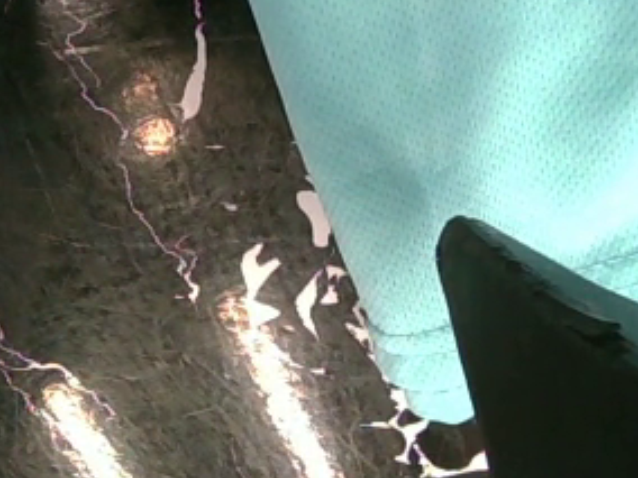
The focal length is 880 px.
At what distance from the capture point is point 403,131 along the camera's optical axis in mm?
154

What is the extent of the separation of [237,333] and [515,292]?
85 mm

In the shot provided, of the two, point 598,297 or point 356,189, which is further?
point 356,189

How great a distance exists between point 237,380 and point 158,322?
0.081 ft

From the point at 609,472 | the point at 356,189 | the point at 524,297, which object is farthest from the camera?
the point at 356,189

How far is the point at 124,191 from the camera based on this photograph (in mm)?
169

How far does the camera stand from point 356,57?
0.474 feet

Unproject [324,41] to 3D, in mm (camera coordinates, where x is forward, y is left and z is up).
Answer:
(142, -1, 32)

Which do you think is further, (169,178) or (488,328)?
(169,178)

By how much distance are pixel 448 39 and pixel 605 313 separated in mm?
57

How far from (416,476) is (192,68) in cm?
12.5

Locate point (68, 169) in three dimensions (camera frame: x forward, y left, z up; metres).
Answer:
(0.165, 0.048, 0.013)

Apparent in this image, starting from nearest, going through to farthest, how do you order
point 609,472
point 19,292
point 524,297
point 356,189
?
point 609,472
point 524,297
point 356,189
point 19,292

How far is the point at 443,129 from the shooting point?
15.5 cm

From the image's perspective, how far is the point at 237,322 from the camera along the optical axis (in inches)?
7.58

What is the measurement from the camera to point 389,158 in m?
0.156

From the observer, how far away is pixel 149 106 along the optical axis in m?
0.158

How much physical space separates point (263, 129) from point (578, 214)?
6.0 centimetres

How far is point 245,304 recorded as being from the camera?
189mm

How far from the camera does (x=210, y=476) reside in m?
0.223

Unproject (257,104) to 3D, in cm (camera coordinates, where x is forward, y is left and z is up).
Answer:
(16.0, 1.1, 2.5)

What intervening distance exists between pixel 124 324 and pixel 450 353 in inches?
2.69

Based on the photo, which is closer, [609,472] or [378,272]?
[609,472]
